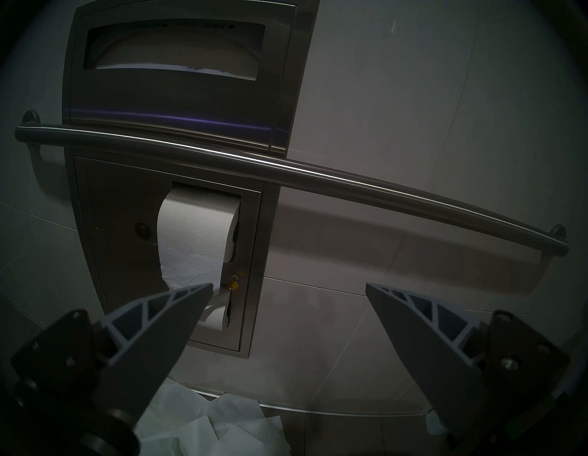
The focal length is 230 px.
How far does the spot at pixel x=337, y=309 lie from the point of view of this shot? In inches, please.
19.2 inches

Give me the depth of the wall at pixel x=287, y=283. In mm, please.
461 millimetres

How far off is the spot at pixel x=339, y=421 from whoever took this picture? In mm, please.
701 millimetres

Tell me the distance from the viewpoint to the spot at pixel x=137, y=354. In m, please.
0.058 metres

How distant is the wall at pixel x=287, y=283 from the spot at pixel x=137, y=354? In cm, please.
41.3 centimetres

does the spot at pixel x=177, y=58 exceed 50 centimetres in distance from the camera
no

